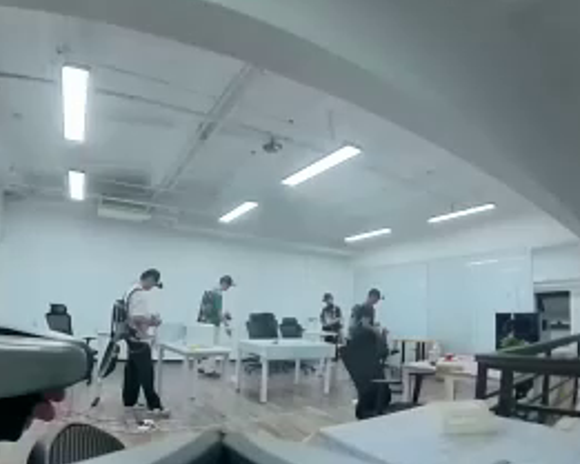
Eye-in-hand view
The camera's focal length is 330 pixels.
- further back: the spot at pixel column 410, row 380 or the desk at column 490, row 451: The spot at pixel column 410, row 380
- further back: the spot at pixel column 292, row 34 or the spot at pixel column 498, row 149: The spot at pixel column 498, row 149
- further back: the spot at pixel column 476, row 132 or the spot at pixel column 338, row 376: The spot at pixel column 338, row 376
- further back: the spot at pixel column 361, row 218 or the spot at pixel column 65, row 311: The spot at pixel column 361, row 218
